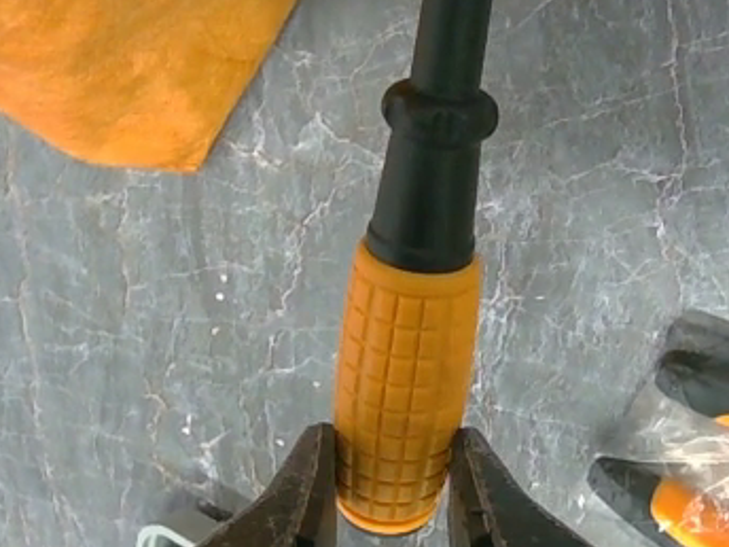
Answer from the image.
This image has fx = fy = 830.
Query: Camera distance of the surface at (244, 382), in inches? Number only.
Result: 11.5
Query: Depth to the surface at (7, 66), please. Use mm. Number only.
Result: 218
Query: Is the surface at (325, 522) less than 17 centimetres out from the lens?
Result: yes
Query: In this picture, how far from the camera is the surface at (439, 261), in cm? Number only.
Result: 12.3
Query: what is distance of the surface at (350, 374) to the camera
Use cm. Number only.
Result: 13.3
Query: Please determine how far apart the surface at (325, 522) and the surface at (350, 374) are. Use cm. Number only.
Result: 2.7
